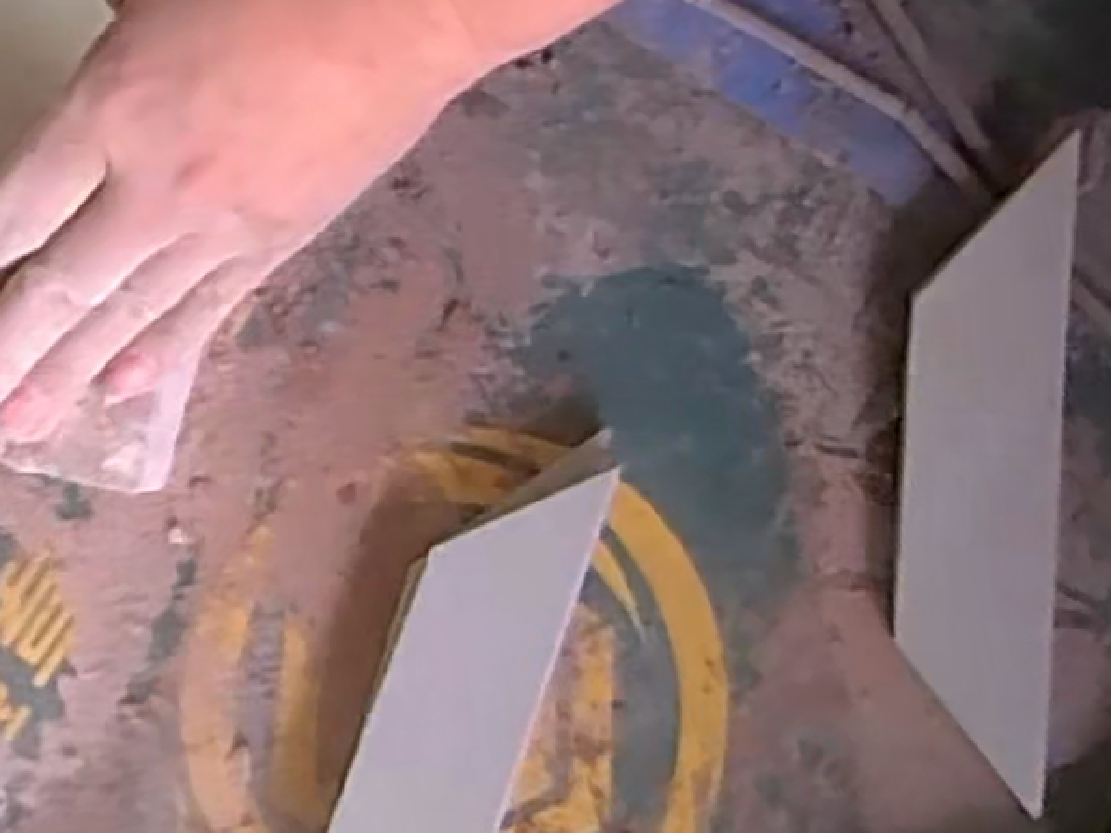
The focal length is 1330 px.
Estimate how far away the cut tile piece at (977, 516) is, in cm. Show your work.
Opposite edges: (1072, 131), (1033, 819)
Real size ≈ 20.3 cm
Size in the image = √((1072 - 1033)² + (819 - 131)²) = 689 px
Depth = focal length · real size / size in the image = 1330 · 20.3 / 689 = 39.2 cm
